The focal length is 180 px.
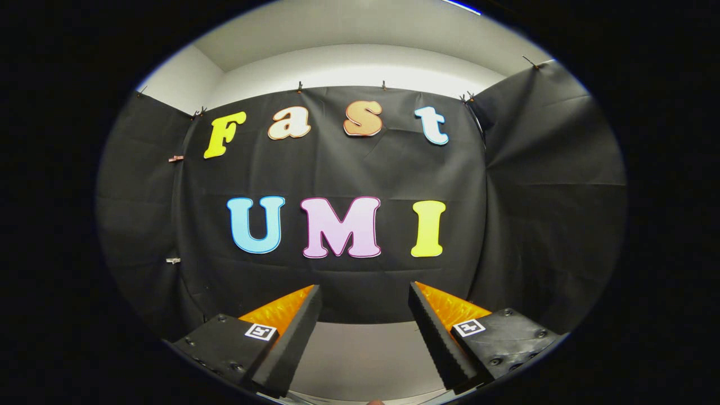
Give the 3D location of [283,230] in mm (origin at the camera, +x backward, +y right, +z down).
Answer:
(-783, -374, 111)

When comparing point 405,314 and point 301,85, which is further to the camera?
point 301,85

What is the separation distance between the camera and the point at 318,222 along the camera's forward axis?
2.618ft

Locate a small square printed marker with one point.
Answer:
(261, 331)

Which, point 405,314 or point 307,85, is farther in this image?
point 307,85

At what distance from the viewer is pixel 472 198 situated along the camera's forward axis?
2.743 feet

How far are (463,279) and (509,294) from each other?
0.931 feet

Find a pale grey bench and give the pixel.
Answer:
(365, 354)

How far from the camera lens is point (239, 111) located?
31.80 inches

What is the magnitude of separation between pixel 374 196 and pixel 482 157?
2.315ft

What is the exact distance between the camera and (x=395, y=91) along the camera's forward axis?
2.978ft

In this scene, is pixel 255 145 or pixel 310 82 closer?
pixel 255 145

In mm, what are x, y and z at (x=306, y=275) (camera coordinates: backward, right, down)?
(-777, -271, 348)

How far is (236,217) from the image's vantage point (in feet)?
2.496

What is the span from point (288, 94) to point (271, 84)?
30.4cm

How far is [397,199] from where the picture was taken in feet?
2.687

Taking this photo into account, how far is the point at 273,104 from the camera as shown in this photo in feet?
2.736

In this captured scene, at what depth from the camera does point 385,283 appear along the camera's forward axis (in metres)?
0.790

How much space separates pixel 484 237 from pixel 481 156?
536 mm

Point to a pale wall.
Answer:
[360, 64]
